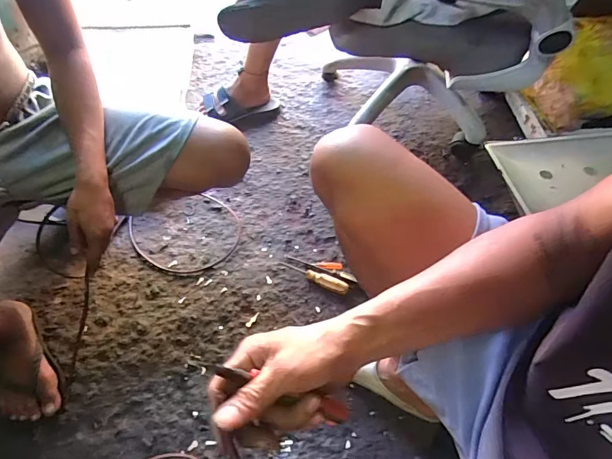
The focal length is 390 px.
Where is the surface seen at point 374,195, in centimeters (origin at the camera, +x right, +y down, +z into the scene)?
(8.3, -4.1, 48.7)

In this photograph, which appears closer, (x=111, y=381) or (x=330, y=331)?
(x=330, y=331)

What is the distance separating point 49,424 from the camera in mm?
690

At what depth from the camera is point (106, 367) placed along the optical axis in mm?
750

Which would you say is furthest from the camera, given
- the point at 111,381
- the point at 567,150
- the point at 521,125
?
the point at 521,125

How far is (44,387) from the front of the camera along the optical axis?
2.219 feet

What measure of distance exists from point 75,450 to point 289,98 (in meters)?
1.04

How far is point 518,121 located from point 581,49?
197 mm

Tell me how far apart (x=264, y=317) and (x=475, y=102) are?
87.3 cm

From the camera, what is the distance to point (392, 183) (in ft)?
1.59

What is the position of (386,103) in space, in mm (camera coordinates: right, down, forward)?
(209, -333, 1053)

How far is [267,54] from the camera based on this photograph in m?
1.04

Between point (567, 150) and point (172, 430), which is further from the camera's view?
point (567, 150)

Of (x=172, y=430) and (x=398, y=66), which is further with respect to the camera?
(x=398, y=66)

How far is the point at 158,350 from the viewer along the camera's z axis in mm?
774

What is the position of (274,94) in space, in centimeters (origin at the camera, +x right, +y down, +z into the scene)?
(-10.4, -43.3, 124.6)

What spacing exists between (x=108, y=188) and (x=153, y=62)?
43.94 inches

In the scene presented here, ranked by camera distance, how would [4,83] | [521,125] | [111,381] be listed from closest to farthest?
[4,83] < [111,381] < [521,125]

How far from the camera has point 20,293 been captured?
832mm

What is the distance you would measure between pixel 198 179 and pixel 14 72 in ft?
1.16

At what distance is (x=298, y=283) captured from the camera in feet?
2.84

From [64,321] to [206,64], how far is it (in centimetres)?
97.7

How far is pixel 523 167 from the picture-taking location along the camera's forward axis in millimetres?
935
